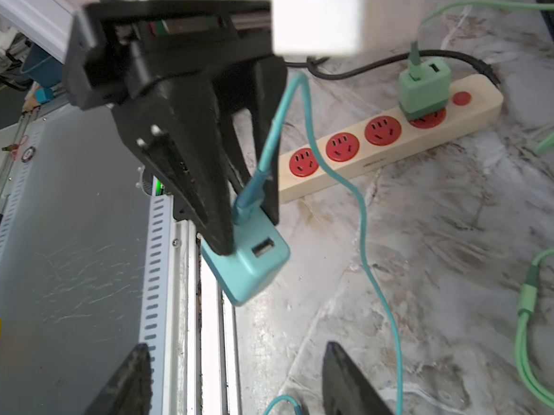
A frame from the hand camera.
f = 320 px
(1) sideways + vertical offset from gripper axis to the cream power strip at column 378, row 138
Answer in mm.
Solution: 150 mm right, 30 mm down
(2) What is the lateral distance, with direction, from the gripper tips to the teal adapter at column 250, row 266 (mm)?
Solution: 5 mm right
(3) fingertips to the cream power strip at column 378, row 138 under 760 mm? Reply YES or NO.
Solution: YES
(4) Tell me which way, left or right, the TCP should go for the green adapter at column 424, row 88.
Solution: Right
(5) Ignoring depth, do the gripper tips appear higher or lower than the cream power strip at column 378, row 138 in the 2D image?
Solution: Lower
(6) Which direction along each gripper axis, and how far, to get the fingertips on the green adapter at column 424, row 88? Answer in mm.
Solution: 176 mm right, 24 mm up, 246 mm forward
